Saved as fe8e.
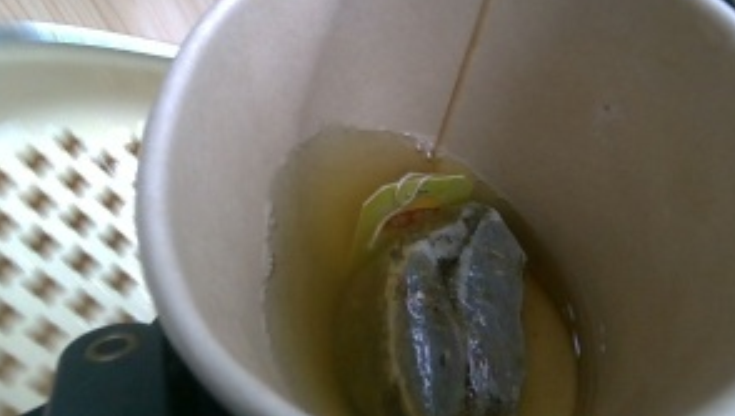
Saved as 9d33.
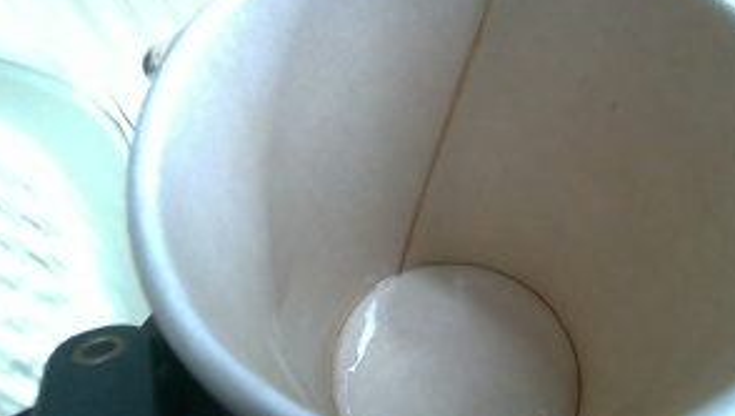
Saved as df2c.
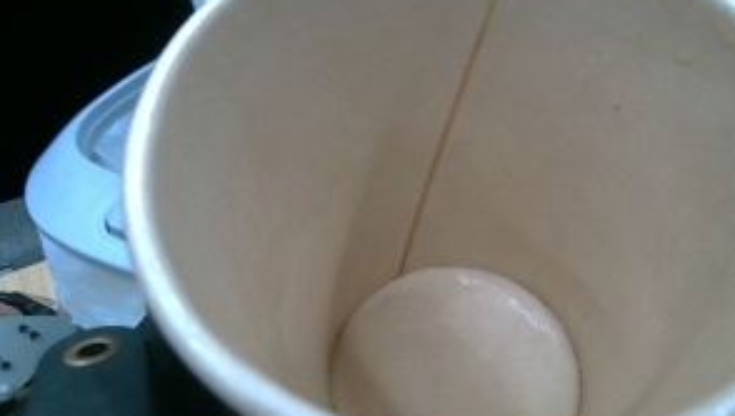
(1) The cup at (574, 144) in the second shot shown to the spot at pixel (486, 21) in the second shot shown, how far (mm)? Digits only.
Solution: 30
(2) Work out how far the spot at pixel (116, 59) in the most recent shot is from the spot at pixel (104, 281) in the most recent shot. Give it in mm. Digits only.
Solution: 1384
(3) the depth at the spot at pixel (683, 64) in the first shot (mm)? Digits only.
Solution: 83
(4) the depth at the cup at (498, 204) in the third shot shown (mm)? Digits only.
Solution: 137
